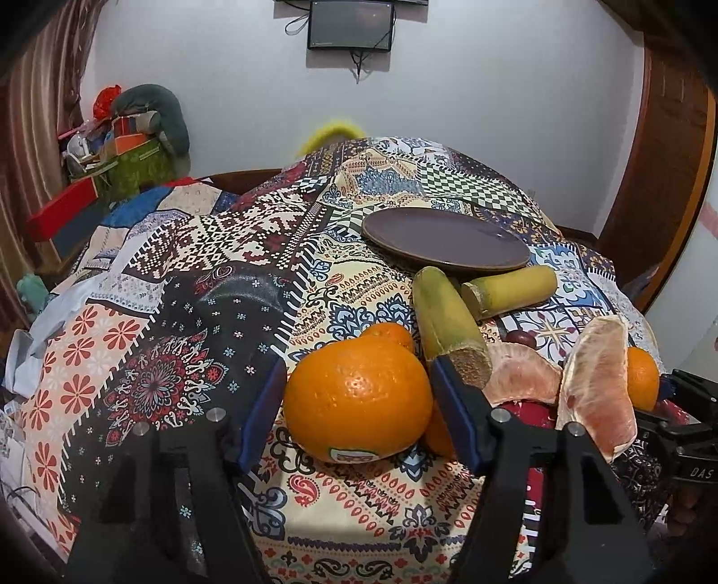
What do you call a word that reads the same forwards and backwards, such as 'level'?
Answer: A palindrome
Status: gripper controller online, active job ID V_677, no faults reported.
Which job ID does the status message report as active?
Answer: V_677
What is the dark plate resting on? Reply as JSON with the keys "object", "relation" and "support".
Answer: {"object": "dark plate", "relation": "on", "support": "patterned cloth"}
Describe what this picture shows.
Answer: A gripper's two fingers are around a large orange fruit on a patterned patchwork cloth, with other fruit, green stalk pieces and a dark plate nearby, in a room with a screen on the far wall.
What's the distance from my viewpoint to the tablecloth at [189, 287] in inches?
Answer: ~8.0 inches
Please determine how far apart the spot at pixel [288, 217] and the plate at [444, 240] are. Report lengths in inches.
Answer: ~7.1 inches
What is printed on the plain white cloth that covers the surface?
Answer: The cloth isn't plain white; it's a multicoloured patchwork pattern.
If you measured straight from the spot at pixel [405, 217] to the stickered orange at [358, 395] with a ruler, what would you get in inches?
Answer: ~11.4 inches
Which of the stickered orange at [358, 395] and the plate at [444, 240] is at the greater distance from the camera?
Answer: the plate
